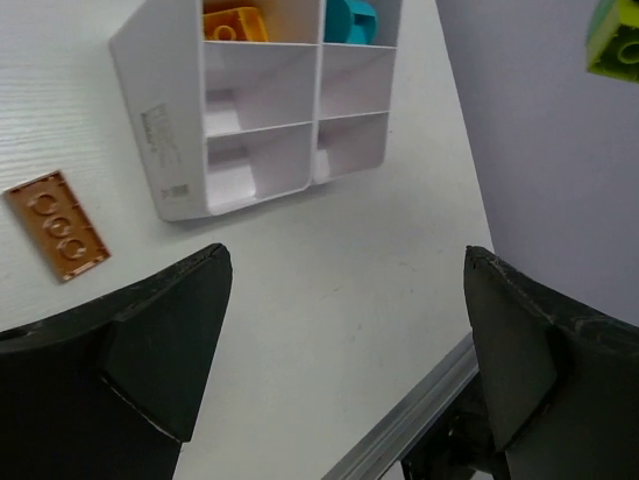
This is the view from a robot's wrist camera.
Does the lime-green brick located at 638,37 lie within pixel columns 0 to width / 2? No.
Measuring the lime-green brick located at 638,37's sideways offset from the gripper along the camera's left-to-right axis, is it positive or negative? Positive.
